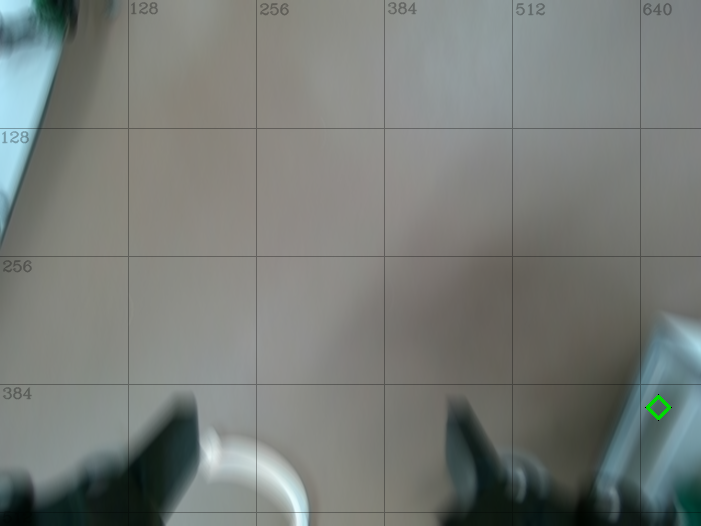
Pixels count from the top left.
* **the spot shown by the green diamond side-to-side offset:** Right by 25.5cm.
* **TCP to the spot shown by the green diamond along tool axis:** 15.9cm.
